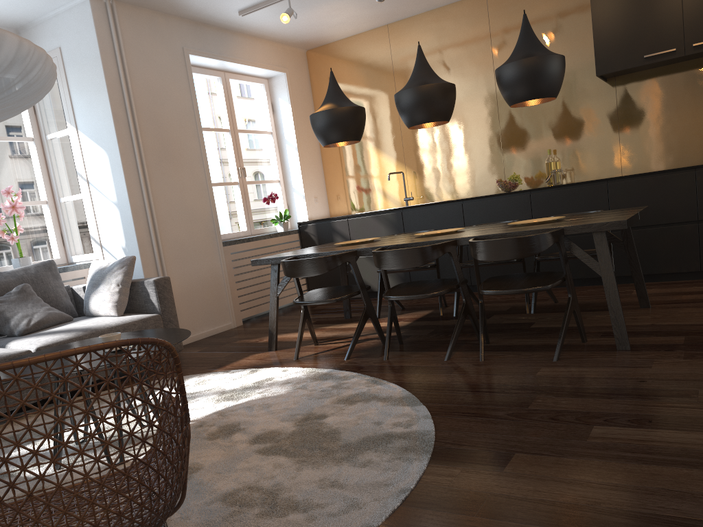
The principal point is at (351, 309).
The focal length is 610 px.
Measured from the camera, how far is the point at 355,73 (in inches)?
263

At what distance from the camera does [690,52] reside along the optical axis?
468cm

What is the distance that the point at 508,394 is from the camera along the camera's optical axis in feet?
9.04

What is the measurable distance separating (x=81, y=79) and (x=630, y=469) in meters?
4.77

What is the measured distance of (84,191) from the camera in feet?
16.5

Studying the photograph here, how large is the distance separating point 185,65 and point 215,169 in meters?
17.5

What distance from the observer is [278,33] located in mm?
6164

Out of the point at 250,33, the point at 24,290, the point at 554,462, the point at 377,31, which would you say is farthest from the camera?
the point at 377,31

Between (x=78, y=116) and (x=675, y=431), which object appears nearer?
(x=675, y=431)

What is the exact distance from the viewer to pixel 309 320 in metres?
4.33

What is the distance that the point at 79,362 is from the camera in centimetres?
128

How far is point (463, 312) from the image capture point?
3.61m

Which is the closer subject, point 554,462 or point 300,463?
point 554,462

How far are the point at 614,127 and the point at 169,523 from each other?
16.9ft

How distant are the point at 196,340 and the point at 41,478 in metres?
4.12

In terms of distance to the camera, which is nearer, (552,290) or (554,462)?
(554,462)

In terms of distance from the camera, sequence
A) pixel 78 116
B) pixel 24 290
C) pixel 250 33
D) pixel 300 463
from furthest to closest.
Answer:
1. pixel 250 33
2. pixel 78 116
3. pixel 24 290
4. pixel 300 463

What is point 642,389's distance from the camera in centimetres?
258

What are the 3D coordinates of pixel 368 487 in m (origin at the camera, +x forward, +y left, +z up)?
(2.02, -0.06, -0.59)

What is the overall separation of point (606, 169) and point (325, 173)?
10.1ft

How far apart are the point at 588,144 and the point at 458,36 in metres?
1.68

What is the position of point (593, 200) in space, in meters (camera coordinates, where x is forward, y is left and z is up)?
(5.05, -2.01, 0.91)

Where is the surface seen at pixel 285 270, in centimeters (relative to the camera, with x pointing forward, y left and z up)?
(391, 43, 25)
